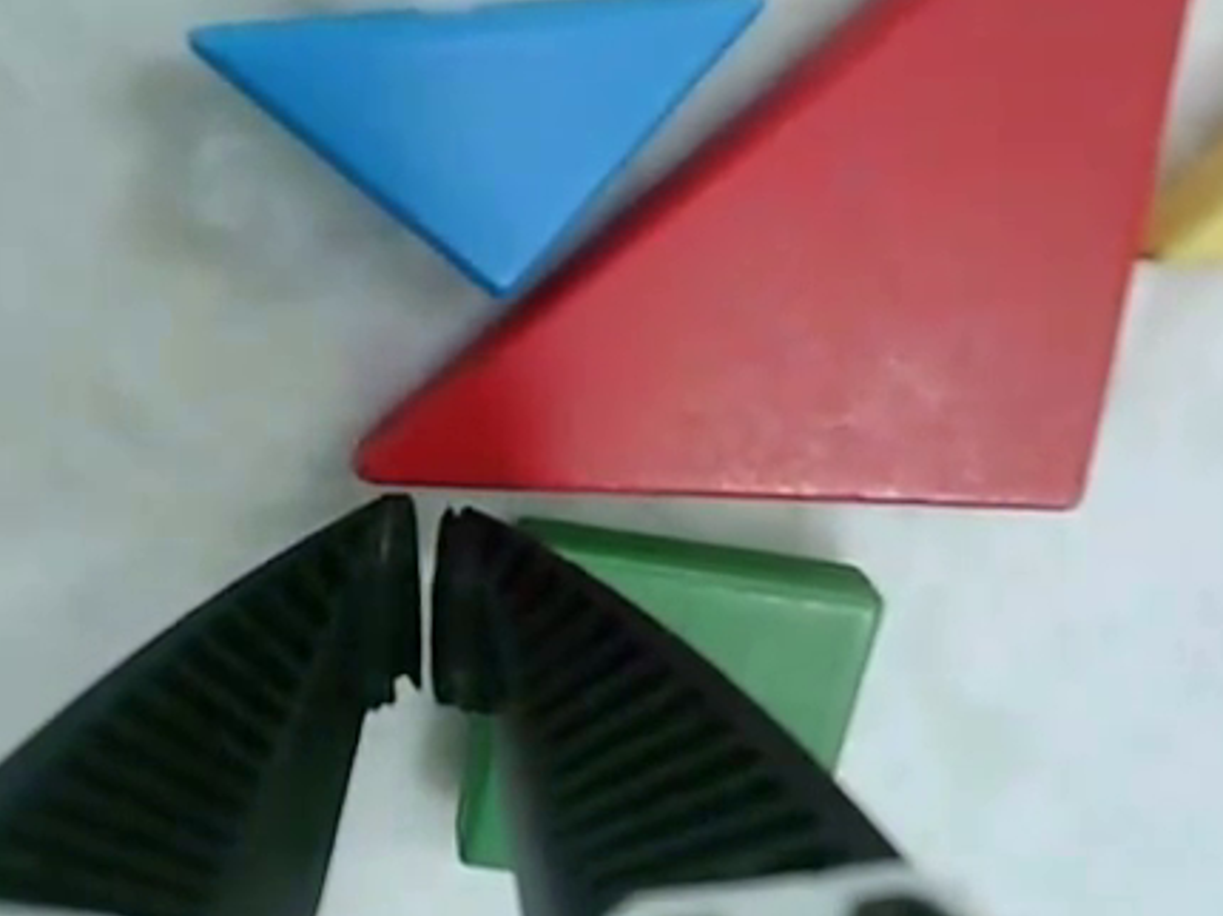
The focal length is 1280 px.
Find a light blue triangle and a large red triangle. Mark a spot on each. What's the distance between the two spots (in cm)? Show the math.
Light blue triangle: at (484, 120), depth: about 10.8 cm
Large red triangle: at (863, 300), depth: about 11.8 cm
Difference across the image: about 3.8 cm
Depth difference = 11.8 - 10.8 = 1.0 cm
Total distance = sqrt(difference across the image^2 + depth difference^2) = sqrt(3.8^2 + 1.0^2) = 3.9 cm
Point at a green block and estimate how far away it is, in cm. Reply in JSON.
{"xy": [786, 624], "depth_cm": 12.8}
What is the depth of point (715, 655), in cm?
12.9
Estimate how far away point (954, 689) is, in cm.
14.0
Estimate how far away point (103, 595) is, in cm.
12.8
